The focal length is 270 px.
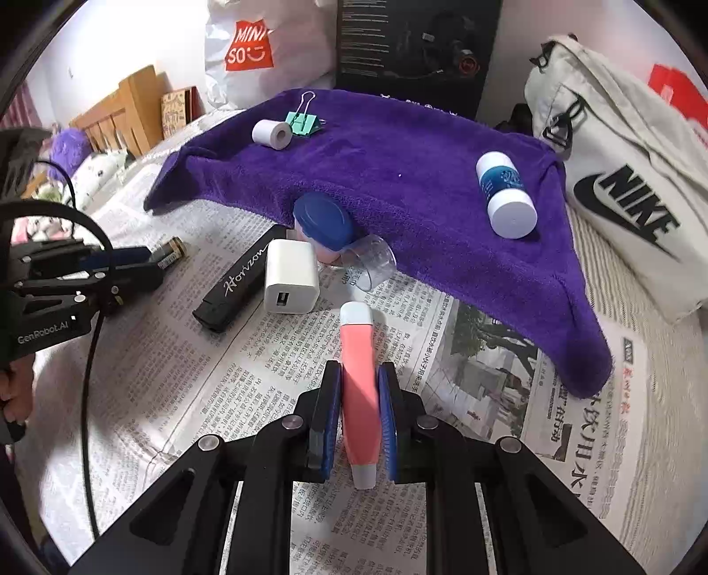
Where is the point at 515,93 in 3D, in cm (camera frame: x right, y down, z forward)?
(23.4, -31.8, 27.0)

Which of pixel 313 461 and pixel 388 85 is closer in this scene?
pixel 313 461

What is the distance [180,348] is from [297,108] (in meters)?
0.311

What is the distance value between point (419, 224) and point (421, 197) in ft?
0.257

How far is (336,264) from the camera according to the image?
15.7 cm

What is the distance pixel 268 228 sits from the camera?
0.582 ft

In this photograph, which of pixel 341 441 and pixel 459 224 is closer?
pixel 341 441

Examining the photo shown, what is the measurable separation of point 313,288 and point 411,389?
0.067m

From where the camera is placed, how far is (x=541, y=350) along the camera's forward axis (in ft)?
0.439

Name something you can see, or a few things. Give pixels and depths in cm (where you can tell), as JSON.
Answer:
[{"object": "clear cup", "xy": [371, 261]}, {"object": "blue-lidded pink jar", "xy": [323, 221], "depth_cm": 13.4}, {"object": "white charger", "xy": [290, 277], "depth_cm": 12.2}]

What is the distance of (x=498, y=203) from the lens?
0.522 feet

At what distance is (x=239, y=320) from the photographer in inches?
5.47

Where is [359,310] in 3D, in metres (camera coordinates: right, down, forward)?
(-0.001, 0.004, 0.135)

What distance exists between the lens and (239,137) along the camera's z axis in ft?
0.754

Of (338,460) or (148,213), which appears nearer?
(338,460)

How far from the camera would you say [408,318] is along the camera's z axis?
14.4 cm

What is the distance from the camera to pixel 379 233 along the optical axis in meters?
0.142

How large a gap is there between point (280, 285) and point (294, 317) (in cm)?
2.6
